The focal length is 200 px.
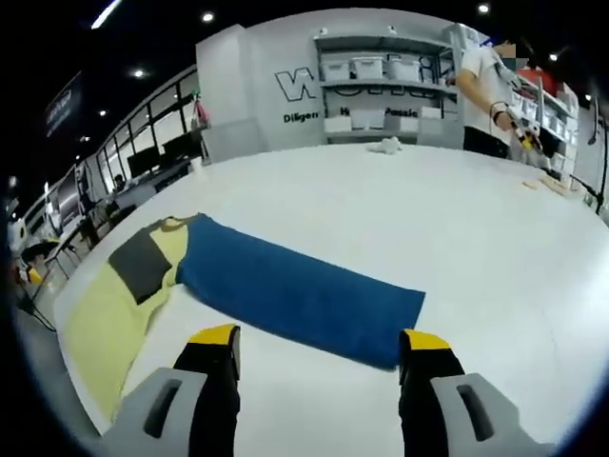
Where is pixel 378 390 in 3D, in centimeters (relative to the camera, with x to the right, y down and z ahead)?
(4.6, 11.2, 11.2)

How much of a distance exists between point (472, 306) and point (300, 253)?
0.21 meters

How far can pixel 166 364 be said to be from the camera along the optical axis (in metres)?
0.13

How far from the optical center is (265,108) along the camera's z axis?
221.7cm

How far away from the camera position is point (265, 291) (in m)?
0.21

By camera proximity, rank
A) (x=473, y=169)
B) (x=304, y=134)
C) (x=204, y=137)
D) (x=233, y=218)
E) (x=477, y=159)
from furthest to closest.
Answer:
1. (x=304, y=134)
2. (x=204, y=137)
3. (x=477, y=159)
4. (x=473, y=169)
5. (x=233, y=218)

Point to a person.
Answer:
(485,95)

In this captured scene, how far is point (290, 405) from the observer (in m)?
0.11

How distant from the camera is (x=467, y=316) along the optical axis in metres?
0.14

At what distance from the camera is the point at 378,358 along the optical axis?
0.438ft

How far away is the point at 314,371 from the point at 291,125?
8.970ft

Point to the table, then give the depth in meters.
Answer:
[458,220], 0.276 meters

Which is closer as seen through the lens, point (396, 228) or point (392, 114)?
point (396, 228)

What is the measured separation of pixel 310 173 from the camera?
1.790 ft

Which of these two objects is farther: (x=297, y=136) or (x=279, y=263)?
(x=297, y=136)

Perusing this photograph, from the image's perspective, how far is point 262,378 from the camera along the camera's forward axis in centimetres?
13.0

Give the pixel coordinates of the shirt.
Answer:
(114,299)

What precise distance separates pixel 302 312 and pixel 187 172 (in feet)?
8.84

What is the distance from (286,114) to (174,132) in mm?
2584

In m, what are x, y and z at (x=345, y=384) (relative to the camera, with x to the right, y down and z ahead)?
(0.022, 0.109, 0.122)
